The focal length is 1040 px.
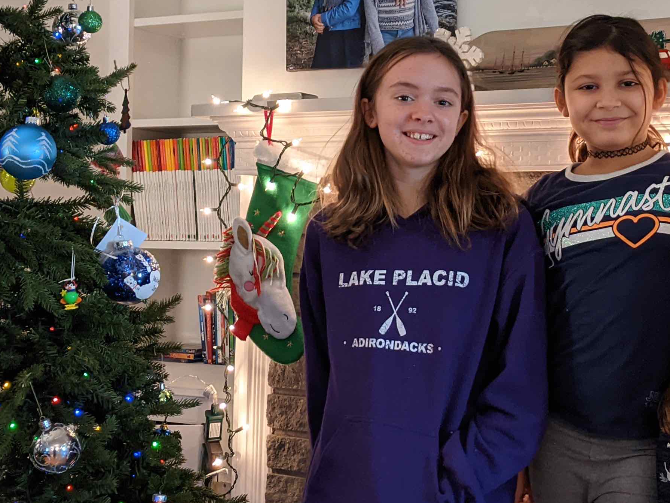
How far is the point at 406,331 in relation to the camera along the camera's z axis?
1565 millimetres

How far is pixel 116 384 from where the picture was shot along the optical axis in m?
1.77

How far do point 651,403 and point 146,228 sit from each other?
1.98 m

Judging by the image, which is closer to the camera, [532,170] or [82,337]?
[82,337]

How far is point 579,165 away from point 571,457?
1.65ft

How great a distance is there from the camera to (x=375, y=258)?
5.32 ft

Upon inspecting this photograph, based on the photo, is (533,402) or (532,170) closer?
(533,402)

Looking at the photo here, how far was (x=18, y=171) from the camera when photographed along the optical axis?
5.39 feet

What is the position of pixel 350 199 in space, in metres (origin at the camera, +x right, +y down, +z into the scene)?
(0.03, -0.08, 1.70)

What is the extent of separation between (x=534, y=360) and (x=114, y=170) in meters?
0.80

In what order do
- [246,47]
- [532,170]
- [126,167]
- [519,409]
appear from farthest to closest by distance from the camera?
[126,167], [246,47], [532,170], [519,409]

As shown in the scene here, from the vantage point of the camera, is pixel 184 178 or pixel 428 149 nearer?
pixel 428 149

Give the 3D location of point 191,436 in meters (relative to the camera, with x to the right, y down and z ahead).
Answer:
(-0.37, 0.47, 2.80)

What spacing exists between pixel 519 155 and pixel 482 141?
0.34 metres

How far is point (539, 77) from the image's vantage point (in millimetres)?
2375

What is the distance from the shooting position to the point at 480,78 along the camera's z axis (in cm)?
245

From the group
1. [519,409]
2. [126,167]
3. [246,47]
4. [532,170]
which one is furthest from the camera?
[126,167]

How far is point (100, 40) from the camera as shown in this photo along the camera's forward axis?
3.45 metres

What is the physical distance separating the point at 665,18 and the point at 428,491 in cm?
130

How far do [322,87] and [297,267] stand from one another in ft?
1.61

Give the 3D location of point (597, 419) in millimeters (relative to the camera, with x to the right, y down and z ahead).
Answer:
(408, 259, 1610)

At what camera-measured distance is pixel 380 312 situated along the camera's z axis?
1.58m

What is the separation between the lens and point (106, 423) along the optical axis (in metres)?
1.71
